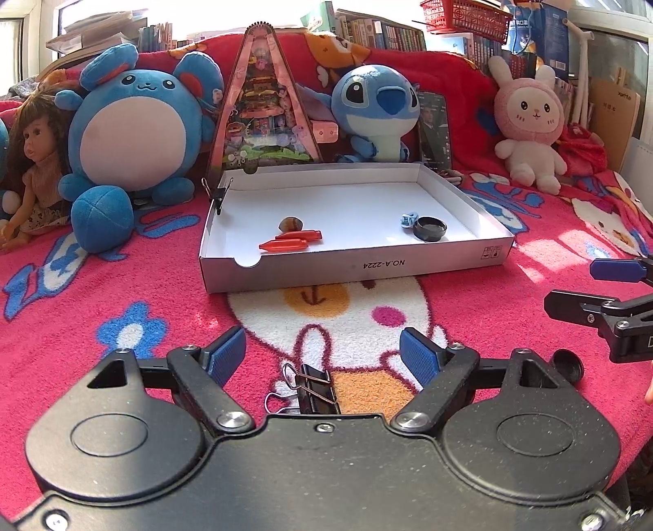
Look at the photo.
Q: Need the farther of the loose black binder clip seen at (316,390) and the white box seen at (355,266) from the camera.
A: The white box
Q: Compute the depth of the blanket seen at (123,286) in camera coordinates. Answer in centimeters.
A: 23.4 centimeters
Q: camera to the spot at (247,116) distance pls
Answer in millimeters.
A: 391 millimeters
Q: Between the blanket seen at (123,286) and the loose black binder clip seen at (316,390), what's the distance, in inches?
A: 7.9 inches
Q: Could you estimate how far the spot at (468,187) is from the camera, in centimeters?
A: 47.7 centimeters
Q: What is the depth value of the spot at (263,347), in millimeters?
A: 197 millimeters
